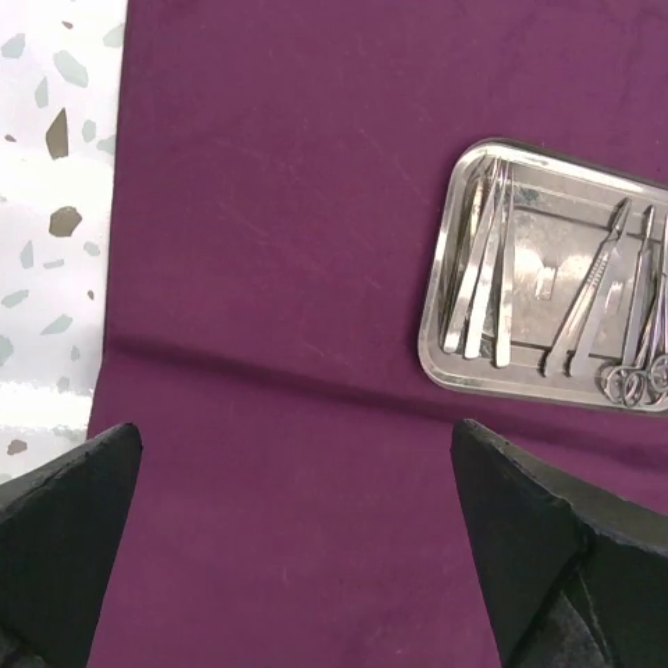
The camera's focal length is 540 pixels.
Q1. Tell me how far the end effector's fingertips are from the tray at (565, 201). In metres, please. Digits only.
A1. 0.305

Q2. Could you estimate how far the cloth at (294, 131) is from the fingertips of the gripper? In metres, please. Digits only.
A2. 0.226

